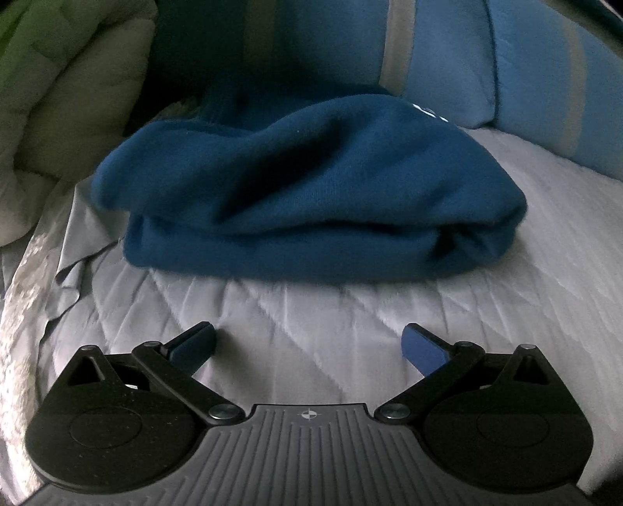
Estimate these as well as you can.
From the lens, the bed at <506, 78> is about 33.5 centimetres away.
Between pixel <339, 391> and pixel <450, 480>, the distance is 8.7 centimetres.
Measured from the camera, the grey quilted bedspread at <311, 322> is 14.5 centimetres away.
The picture puts the dark blue fleece garment at <311, 194> at a depth of 12.1 centimetres.
Judging by eye, pixel <199, 298> is 15.3 centimetres from the camera.
Pixel <339, 391> is at a depth of 12.0 centimetres.
From the lens, pixel <450, 480> is about 3.6 centimetres away.
